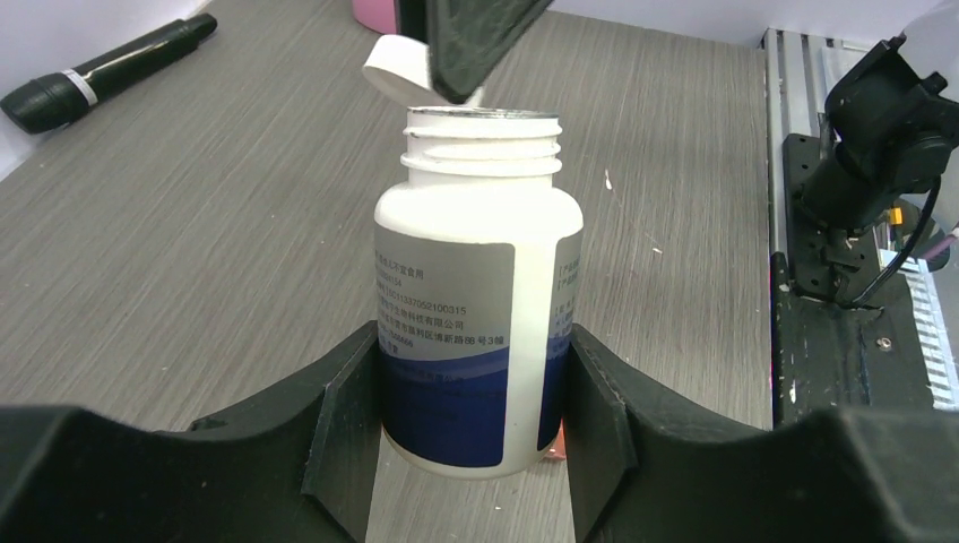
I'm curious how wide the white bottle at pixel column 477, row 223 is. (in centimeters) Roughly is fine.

around 5 cm

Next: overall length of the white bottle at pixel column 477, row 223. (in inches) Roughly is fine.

around 3 in

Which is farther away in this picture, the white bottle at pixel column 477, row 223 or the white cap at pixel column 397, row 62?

the white cap

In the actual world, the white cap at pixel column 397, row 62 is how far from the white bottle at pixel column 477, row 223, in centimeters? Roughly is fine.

around 8 cm

